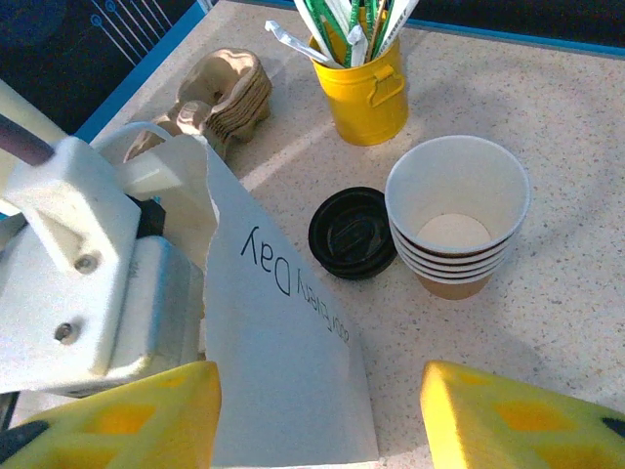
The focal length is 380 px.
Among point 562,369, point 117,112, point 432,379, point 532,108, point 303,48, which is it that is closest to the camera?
point 432,379

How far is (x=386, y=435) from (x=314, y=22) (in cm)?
39.9

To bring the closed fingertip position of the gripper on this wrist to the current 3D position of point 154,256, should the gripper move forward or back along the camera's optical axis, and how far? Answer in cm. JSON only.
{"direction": "forward", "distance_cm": 2.2}

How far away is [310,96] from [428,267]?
355 millimetres

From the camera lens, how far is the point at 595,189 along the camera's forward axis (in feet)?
1.167

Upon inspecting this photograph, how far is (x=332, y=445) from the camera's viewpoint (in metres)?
0.192

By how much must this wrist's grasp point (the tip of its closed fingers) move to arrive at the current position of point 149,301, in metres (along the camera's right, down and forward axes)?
(-0.048, -0.017, 0.014)

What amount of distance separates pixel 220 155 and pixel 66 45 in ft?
1.348

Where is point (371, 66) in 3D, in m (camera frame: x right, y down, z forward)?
(0.055, -0.163, 0.362)

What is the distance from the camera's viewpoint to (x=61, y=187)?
0.363 ft

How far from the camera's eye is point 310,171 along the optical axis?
472 mm

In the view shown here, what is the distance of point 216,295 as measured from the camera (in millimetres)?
117

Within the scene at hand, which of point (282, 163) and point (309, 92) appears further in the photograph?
point (309, 92)

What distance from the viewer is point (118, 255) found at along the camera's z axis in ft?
0.373

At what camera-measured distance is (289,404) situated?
15.0 centimetres

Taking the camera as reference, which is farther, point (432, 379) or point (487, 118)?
point (487, 118)

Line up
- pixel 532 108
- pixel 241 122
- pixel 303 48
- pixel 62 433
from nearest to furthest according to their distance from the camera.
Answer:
1. pixel 62 433
2. pixel 303 48
3. pixel 532 108
4. pixel 241 122

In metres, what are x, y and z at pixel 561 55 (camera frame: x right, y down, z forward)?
(0.283, -0.210, 0.434)

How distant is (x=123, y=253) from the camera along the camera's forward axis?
0.379 ft

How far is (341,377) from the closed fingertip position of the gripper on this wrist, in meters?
0.148

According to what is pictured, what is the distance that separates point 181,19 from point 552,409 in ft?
2.949

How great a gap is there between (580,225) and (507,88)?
7.30 inches

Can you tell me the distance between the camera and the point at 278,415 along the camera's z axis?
139mm

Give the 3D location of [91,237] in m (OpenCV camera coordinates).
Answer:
(-0.068, 0.000, 0.116)

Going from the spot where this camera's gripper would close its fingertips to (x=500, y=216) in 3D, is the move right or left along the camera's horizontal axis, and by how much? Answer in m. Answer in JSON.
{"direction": "right", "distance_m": 0.135}

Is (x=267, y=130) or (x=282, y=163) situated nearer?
(x=282, y=163)

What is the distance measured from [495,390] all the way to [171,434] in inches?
2.36
